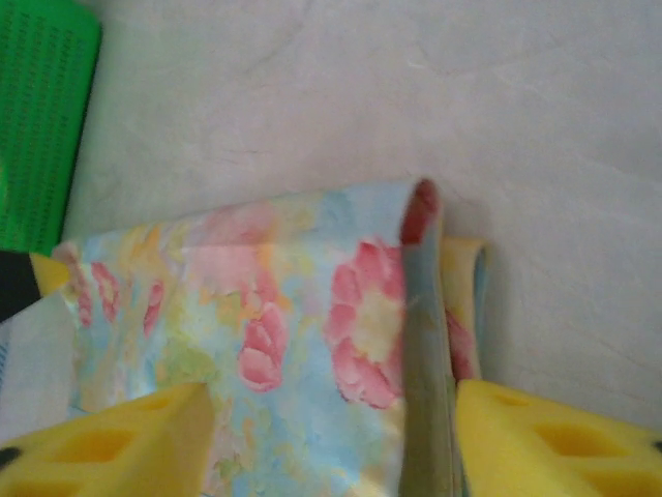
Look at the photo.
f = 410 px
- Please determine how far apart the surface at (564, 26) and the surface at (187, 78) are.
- approx. 24.3 cm
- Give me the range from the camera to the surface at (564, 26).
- approx. 11.9 cm
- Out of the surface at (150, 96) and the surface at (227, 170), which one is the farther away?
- the surface at (150, 96)
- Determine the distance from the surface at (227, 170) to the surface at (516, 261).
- approx. 17.2 cm
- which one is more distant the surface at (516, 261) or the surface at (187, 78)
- the surface at (187, 78)
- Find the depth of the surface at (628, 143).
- approx. 10.6 cm
